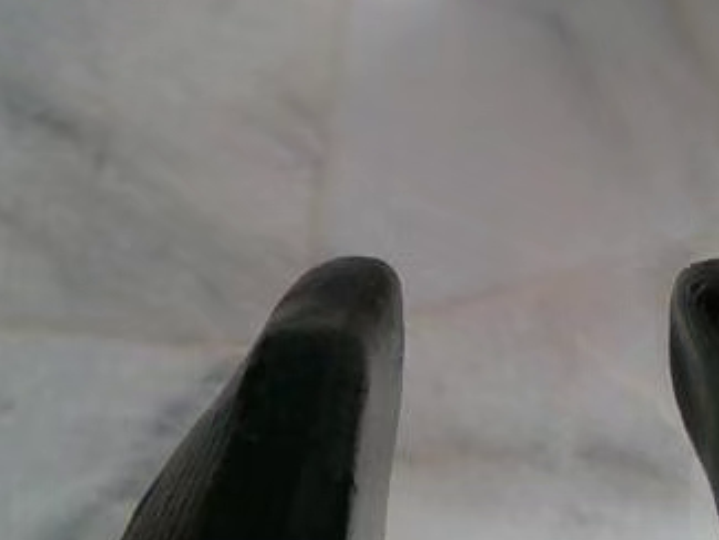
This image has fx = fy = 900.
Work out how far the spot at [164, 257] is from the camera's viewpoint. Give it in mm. 695
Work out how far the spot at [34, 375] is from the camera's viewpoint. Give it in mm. 677
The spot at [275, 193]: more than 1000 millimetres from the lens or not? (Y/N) N
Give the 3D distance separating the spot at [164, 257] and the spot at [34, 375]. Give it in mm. 127
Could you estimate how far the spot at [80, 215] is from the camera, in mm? 700
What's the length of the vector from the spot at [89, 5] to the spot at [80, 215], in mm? 179
